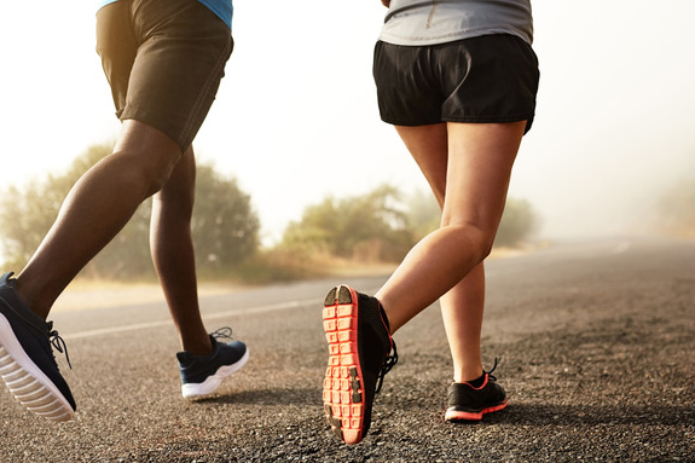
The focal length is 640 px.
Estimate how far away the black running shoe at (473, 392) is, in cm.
190.0
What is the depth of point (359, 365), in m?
1.399
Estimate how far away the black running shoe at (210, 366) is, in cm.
221.3
